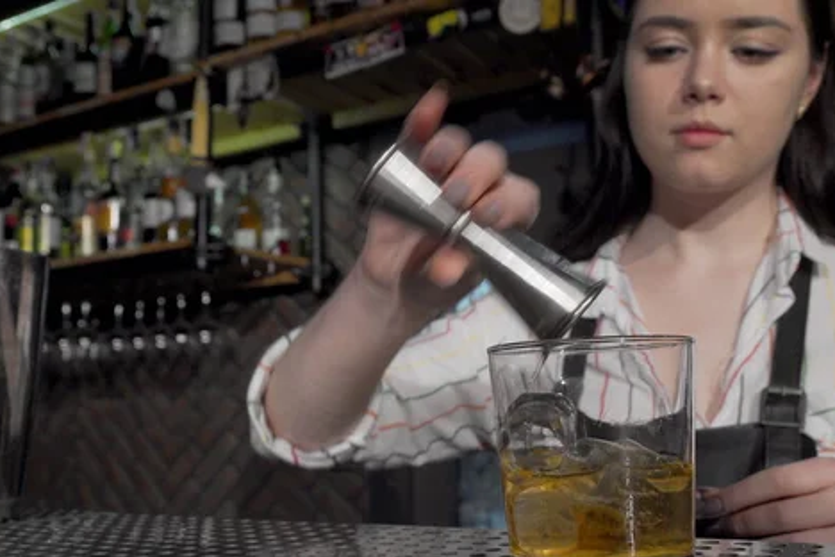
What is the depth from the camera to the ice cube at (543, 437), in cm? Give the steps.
Edges: (539, 392), (539, 472)
Actual size parallel to the image plane ≈ 4.5 cm
Size in pixels = 472 - 392 = 80 px
Focal length ≈ 990 px
Depth = focal length × actual size / size in pixels = 990 × 4.5 / 80 = 55.7 cm
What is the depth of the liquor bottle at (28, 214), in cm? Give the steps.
Edges: (29, 165), (29, 252)
Actual size parallel to the image plane ≈ 31.0 cm
Size in pixels = 252 - 165 = 87 px
Depth = focal length × actual size / size in pixels = 990 × 31.0 / 87 = 352.8 cm
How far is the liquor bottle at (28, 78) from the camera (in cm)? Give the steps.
Edges: (29, 46), (25, 120)
Actual size parallel to the image plane ≈ 26.2 cm
Size in pixels = √((29 - 25)² + (120 - 46)²) = 74 px
Depth = focal length × actual size / size in pixels = 990 × 26.2 / 74 = 350.5 cm
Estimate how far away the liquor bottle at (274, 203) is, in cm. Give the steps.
Edges: (276, 160), (273, 254)
Actual size parallel to the image plane ≈ 29.4 cm
Size in pixels = √((276 - 273)² + (254 - 160)²) = 94 px
Depth = focal length × actual size / size in pixels = 990 × 29.4 / 94 = 309.6 cm
